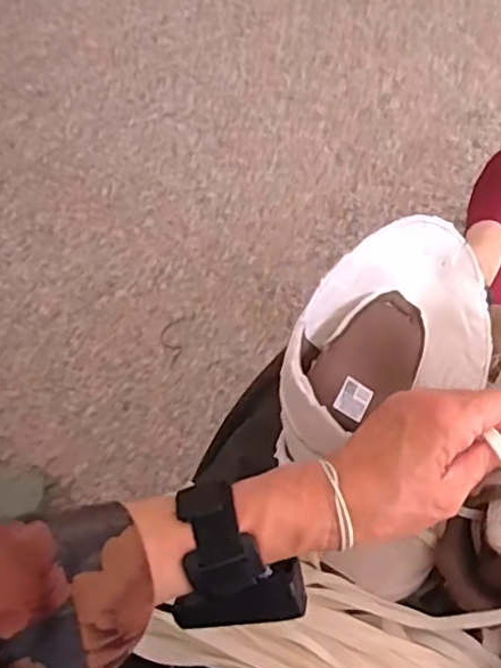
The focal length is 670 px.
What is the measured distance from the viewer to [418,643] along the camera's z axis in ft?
1.328

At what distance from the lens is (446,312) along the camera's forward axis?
488mm

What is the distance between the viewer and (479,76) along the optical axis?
100.6cm

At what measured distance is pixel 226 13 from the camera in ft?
3.578

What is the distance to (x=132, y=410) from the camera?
929mm

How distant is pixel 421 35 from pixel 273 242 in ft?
1.365

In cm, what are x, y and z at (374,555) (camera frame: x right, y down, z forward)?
(8.4, 14.7, 42.5)

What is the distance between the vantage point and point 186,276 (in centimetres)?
97.5

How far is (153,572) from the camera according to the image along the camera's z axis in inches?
12.55

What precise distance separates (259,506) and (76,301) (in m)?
0.706

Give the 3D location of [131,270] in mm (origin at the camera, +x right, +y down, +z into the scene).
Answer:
(-157, -86, 985)

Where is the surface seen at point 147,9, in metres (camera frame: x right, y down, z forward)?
(-0.147, -0.503, 1.109)

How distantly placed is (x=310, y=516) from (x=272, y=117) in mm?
819

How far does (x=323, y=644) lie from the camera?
402 mm

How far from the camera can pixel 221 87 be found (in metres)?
1.057
